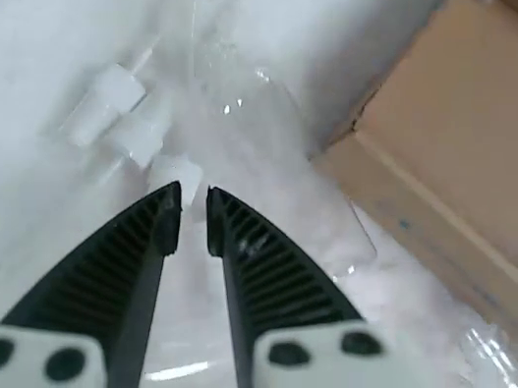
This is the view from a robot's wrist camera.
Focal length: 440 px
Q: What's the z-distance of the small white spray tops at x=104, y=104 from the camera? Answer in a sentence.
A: From the viewpoint of this photo, the small white spray tops at x=104, y=104 is 23.4 centimeters away.
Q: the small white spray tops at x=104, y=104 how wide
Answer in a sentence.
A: For the small white spray tops at x=104, y=104, the width is 2.2 centimeters.
